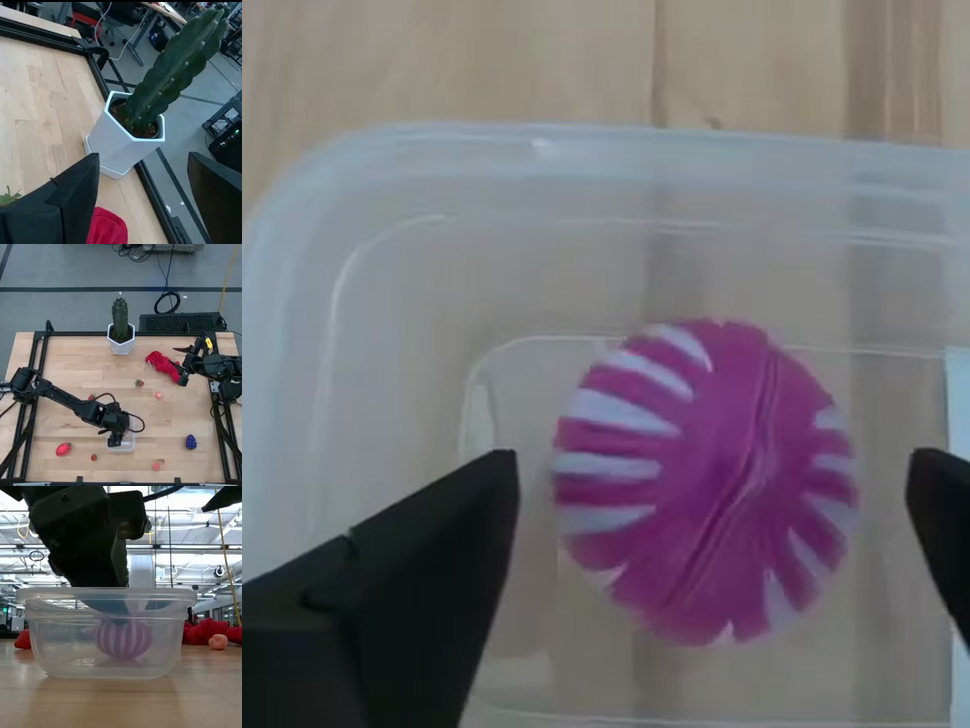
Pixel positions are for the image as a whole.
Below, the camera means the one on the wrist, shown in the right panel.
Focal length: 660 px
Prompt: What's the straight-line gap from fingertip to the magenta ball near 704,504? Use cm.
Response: 0.6 centimetres

